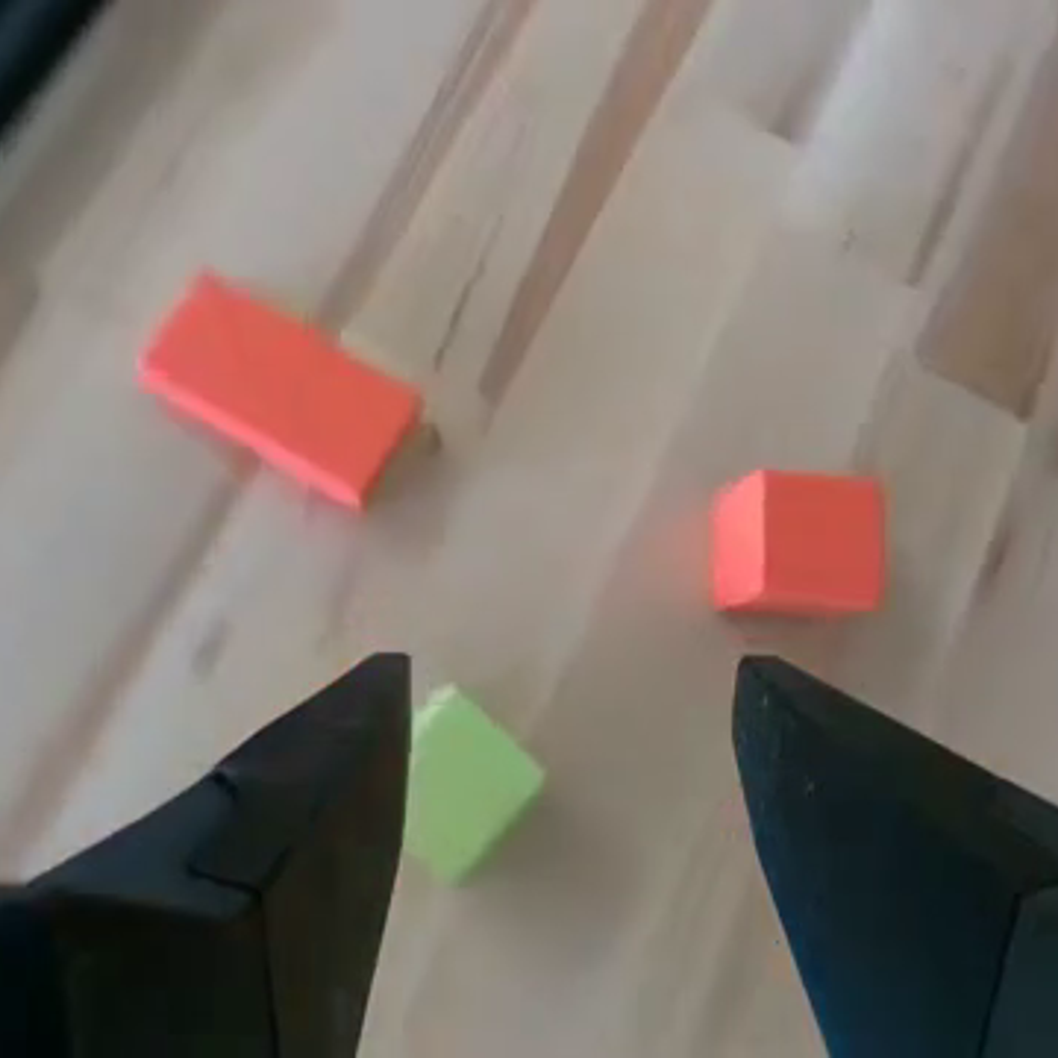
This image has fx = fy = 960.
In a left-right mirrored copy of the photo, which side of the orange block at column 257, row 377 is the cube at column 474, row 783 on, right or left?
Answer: left
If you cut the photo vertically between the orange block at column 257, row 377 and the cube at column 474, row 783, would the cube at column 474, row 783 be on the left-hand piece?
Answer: no
